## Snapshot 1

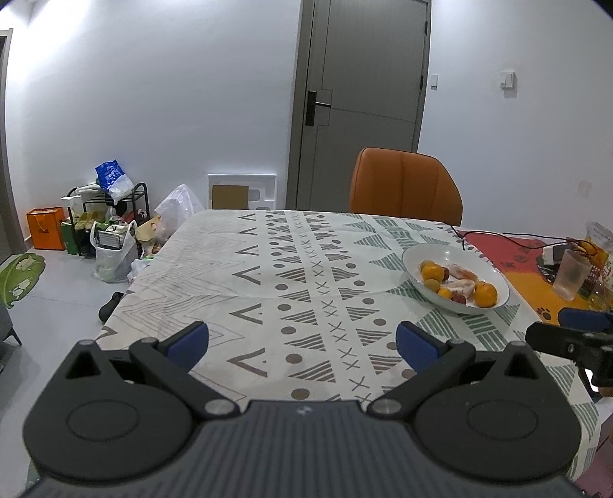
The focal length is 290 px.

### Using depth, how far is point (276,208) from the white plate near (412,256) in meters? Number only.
1.48

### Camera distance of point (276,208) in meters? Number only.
1.88

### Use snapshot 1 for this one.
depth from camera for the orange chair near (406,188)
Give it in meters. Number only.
0.98

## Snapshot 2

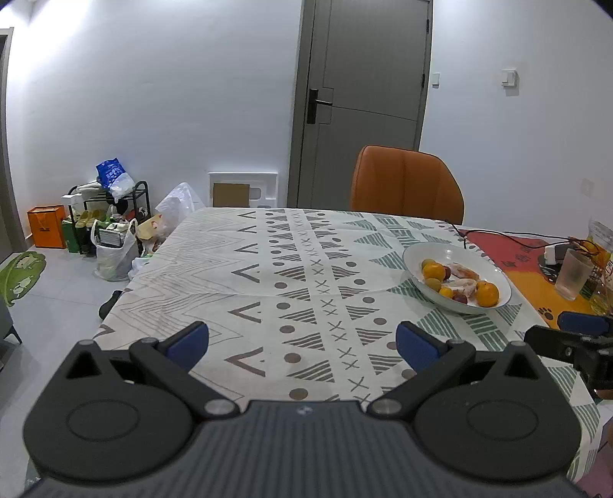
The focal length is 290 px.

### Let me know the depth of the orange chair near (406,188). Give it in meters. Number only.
0.97

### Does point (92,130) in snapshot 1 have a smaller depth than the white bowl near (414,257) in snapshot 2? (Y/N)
N

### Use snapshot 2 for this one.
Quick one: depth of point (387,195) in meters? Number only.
0.94

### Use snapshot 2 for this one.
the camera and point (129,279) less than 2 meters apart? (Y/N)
Y

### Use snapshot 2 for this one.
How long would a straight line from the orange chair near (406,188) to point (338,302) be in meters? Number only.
0.73

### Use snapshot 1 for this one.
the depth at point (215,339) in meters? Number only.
0.31

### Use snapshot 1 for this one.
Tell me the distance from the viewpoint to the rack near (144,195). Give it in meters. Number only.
1.70

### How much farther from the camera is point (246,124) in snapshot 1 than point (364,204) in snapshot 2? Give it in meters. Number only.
0.75

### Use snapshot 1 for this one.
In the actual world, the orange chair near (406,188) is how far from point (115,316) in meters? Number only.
0.97

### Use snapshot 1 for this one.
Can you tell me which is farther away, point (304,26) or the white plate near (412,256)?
point (304,26)

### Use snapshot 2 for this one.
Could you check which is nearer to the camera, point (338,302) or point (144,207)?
point (338,302)

